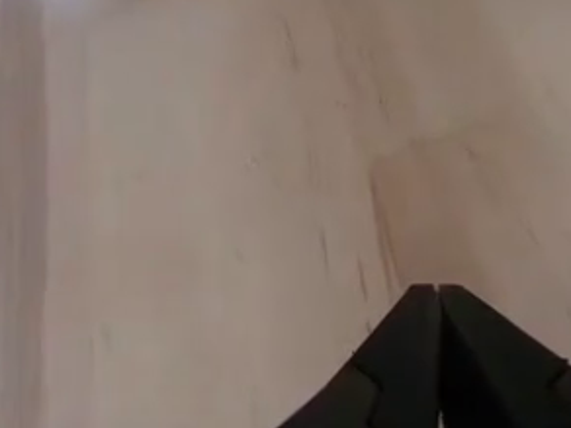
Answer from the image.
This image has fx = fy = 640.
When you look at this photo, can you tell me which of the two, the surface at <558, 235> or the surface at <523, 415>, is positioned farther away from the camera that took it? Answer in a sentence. The surface at <558, 235> sits farther back.
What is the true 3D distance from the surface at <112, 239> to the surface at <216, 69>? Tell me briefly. Looks like 2.5 inches.
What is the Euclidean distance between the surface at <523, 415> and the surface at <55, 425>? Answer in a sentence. It comes to 6.2 inches.
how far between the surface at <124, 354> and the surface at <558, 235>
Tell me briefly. Roughly 4.8 inches in a straight line.
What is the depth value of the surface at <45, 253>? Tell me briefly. 8.5 inches, roughly.
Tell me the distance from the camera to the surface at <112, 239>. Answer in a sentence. It's 8.0 inches away.
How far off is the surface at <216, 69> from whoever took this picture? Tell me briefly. Depth: 8.3 inches.
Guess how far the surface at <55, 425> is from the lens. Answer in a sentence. I'd estimate 7.4 inches.
